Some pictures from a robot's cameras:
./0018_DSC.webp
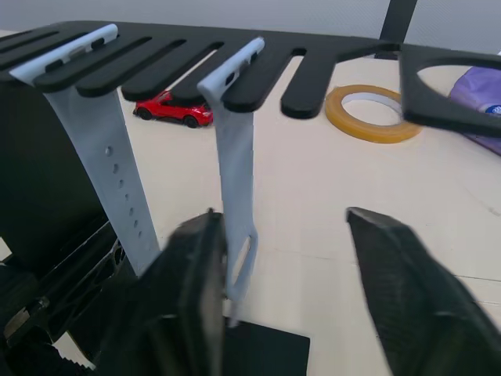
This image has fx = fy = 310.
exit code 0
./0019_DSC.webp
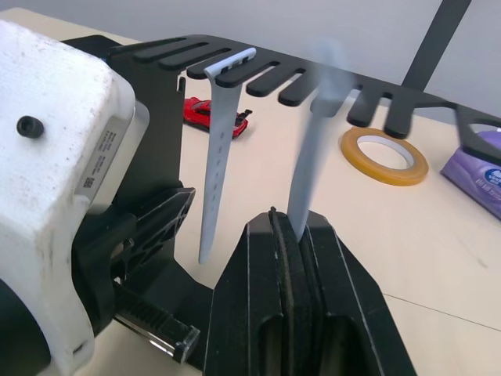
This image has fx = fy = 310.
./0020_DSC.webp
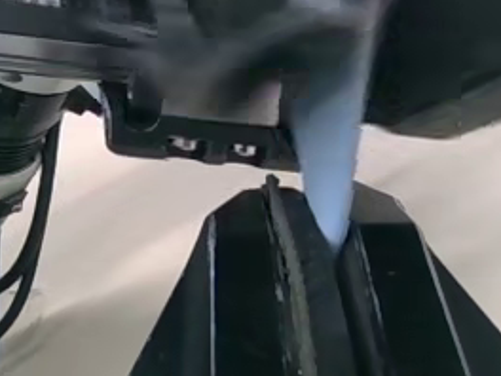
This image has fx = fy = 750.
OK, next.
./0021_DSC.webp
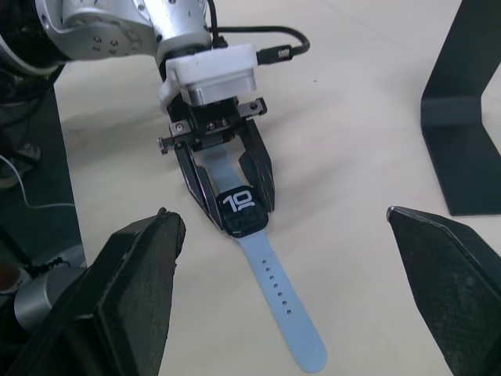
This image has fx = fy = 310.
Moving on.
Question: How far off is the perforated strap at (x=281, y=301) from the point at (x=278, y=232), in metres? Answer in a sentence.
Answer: The distance separating the point at (x=278, y=232) and the perforated strap at (x=281, y=301) is roughly 0.050 meters.

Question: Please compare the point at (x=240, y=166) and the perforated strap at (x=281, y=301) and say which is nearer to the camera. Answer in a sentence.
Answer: Of the point at (x=240, y=166) and the perforated strap at (x=281, y=301), the one in front from the camera's view is the perforated strap at (x=281, y=301).

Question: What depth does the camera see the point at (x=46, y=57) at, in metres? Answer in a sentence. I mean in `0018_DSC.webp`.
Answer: The camera sees the point at (x=46, y=57) at a depth of 0.068 meters.

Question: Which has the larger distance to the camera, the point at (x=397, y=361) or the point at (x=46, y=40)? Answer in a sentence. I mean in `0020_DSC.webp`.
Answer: As for the point at (x=397, y=361) and the point at (x=46, y=40), the farther away is the point at (x=46, y=40).

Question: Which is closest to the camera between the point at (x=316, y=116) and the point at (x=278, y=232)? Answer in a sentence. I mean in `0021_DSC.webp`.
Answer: Depth-wise, of the point at (x=316, y=116) and the point at (x=278, y=232), the nearer is the point at (x=278, y=232).

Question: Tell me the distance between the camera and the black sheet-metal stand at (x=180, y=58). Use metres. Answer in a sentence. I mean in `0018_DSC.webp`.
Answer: The picture puts the black sheet-metal stand at (x=180, y=58) at a depth of 0.073 meters.

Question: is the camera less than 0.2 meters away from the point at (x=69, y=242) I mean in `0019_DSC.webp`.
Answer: Yep

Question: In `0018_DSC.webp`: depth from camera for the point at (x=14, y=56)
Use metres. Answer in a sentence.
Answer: The distance between the lens and the point at (x=14, y=56) is 0.071 meters.

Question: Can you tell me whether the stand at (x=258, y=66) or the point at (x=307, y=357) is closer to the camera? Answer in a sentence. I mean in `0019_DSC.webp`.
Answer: In the depth comparison of the stand at (x=258, y=66) and the point at (x=307, y=357), the closer one is the point at (x=307, y=357).

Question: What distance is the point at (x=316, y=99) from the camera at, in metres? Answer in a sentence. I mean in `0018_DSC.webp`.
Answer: The point at (x=316, y=99) is at a depth of 0.061 meters.

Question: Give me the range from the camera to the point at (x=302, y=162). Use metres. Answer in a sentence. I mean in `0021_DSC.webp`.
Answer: The estimated depth of the point at (x=302, y=162) from the camera is 0.265 meters.

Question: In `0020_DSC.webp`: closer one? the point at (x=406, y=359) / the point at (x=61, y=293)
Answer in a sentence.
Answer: Of the point at (x=406, y=359) and the point at (x=61, y=293), the camera is closer to the point at (x=406, y=359).

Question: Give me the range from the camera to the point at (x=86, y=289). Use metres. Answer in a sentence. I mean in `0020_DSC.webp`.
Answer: In camera coordinates, the point at (x=86, y=289) has a depth of 0.346 meters.

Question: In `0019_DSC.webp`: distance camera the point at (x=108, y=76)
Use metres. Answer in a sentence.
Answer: The point at (x=108, y=76) has a depth from the camera of 0.070 meters.

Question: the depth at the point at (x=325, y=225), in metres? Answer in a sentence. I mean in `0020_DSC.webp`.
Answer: Measured from the camera, the point at (x=325, y=225) is 0.075 meters away.

